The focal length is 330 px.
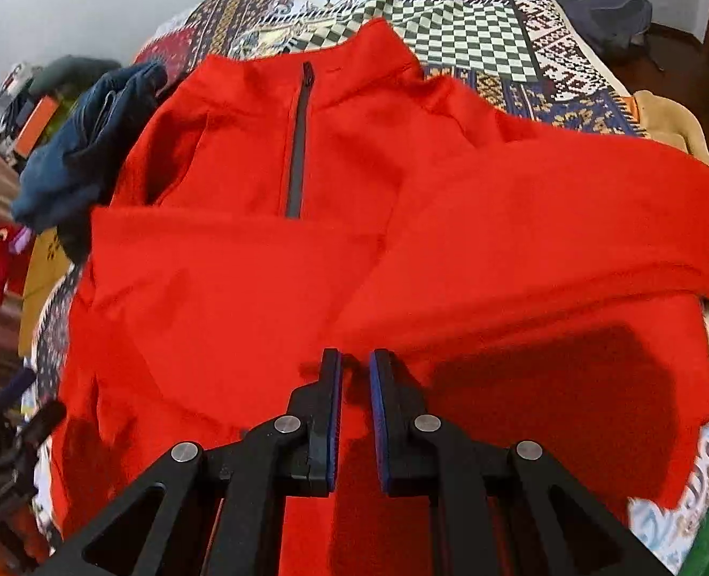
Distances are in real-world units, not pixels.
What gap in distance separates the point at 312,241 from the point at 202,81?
0.21 m

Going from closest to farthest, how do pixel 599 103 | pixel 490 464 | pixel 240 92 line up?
pixel 490 464 < pixel 599 103 < pixel 240 92

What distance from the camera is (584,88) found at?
0.22 meters

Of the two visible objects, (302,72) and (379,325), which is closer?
(379,325)

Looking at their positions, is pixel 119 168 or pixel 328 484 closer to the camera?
pixel 328 484

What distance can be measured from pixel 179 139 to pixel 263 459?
0.30m

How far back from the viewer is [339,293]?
202 millimetres

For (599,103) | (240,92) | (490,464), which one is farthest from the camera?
(240,92)

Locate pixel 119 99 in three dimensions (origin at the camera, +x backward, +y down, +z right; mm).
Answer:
(-245, -202, -251)

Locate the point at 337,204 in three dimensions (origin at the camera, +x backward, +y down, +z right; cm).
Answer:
(-22.6, -5.8, -1.2)

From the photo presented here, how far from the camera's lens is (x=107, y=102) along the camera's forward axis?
0.785ft

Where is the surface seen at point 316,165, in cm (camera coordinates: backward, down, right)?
(-23.6, -9.2, -2.9)

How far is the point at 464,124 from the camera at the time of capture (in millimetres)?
213

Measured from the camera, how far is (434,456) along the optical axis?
7.0cm

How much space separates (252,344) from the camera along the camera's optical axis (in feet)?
0.67

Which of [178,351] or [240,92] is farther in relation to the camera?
[240,92]

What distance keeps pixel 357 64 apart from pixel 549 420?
277 millimetres

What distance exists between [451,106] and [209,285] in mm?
228

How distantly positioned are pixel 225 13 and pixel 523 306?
639mm

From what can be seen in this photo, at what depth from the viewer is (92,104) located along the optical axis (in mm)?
227

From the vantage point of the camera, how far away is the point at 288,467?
0.07 metres

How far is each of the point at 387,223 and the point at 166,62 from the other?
50.8cm

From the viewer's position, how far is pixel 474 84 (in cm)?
24.7
